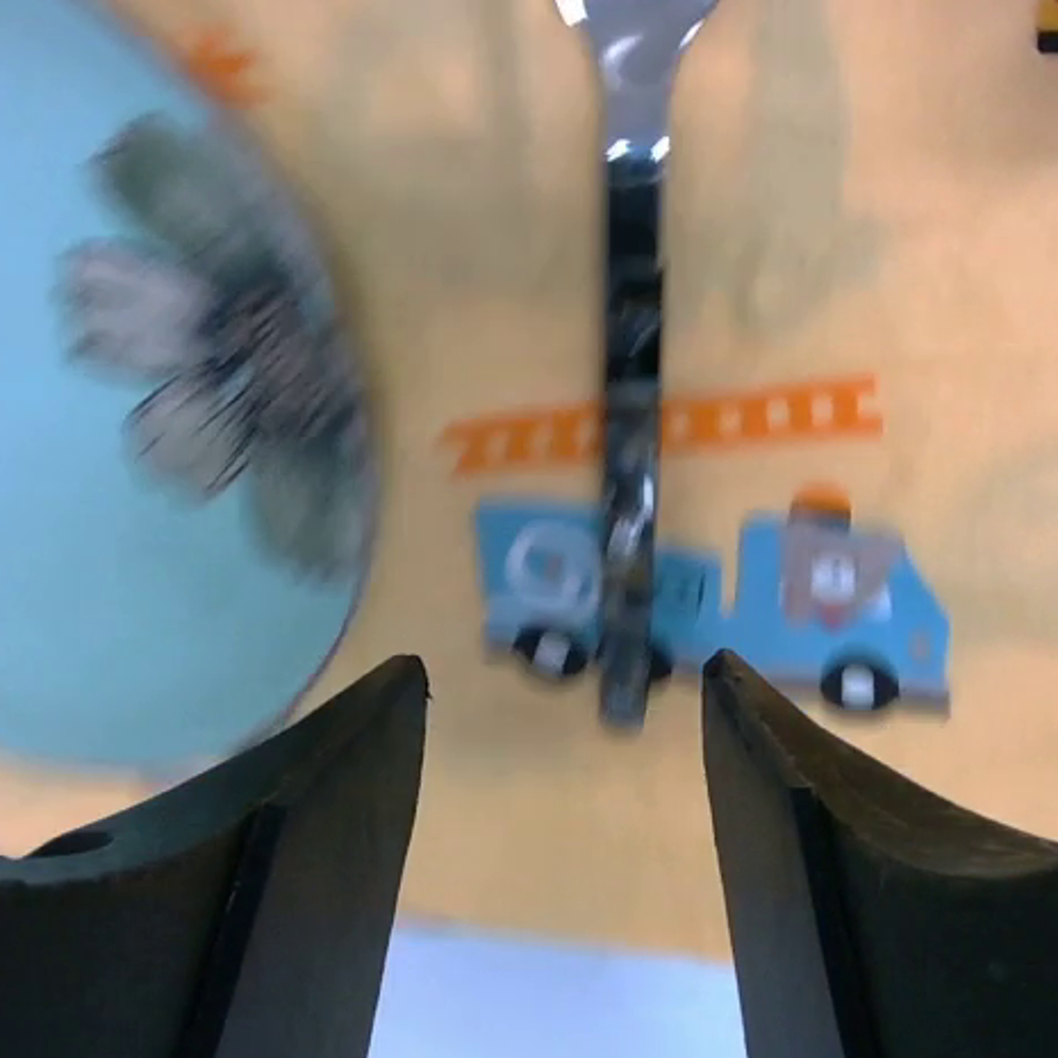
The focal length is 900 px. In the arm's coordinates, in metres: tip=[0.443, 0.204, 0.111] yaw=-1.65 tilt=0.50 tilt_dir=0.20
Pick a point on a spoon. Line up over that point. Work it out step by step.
Spoon: pixel (638, 35)
Going straight down, the gripper lands at: (613, 526)
Offset right in the picture ≈ 0.005 m
Offset up in the picture ≈ 0.100 m
Picture right, in the arm's axes = (cos(yaw), sin(yaw)) = (cos(-1.65), sin(-1.65)) = (-0.079, -0.997)
Picture up, in the arm's axes = (-sin(yaw), cos(yaw)) = (0.997, -0.079)
Move = offset right · picture right + offset up · picture up = 0.005 · (-0.079, -0.997) + 0.100 · (0.997, -0.079) = (0.099, -0.013) m
Target = tip + move = (0.443, 0.204) + (0.099, -0.013) = (0.542, 0.191) m
Length of the move = √(0.099² + (-0.013)²) = 0.100 m
Already lined up (within 0.02 m)? 0.100 ≥ 0.02, so no
